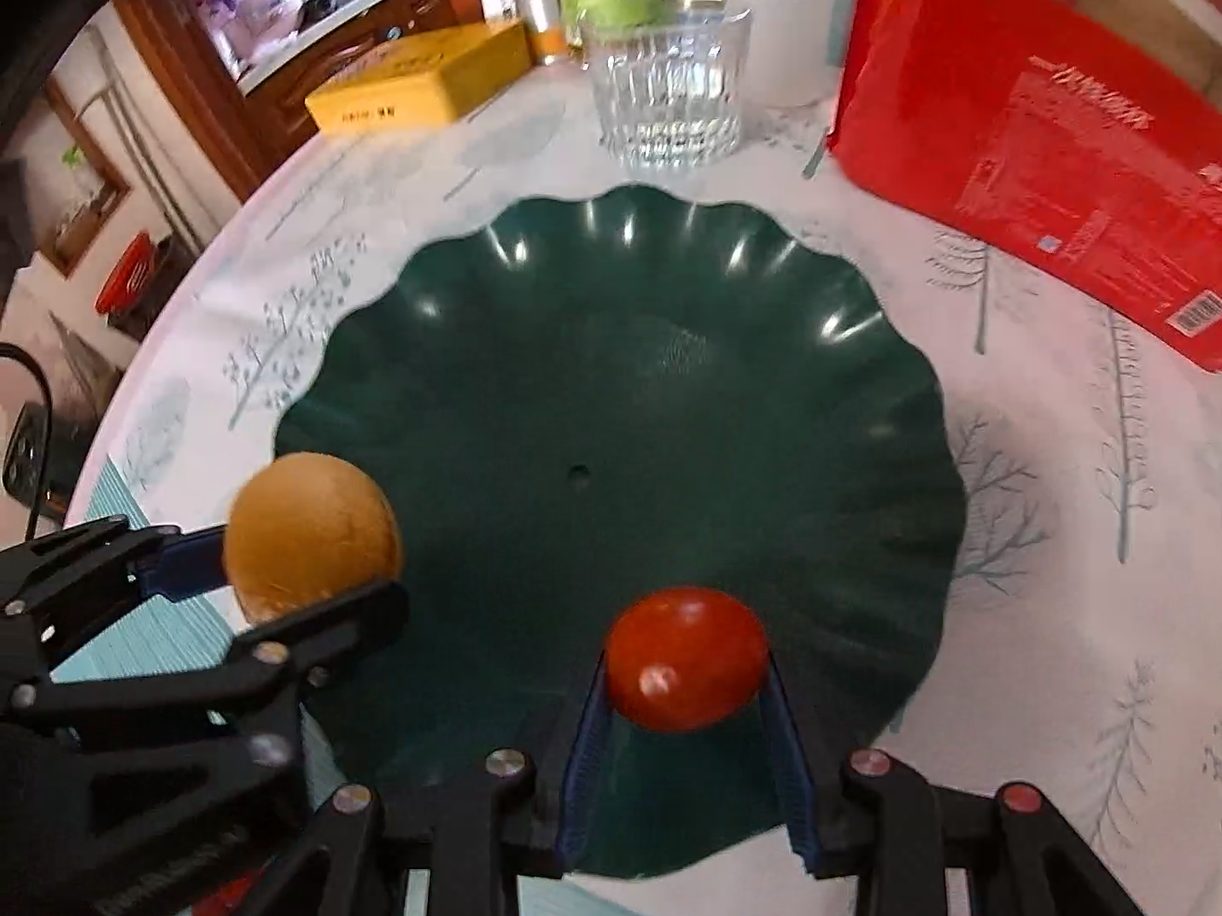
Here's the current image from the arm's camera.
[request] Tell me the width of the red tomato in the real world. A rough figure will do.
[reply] The red tomato: about 35 mm.
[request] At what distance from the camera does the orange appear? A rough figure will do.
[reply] Approximately 104 mm.
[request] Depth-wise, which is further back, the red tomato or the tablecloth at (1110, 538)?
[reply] The tablecloth is further.
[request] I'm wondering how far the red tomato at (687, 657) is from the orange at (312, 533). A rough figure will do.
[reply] Looks like 94 mm.
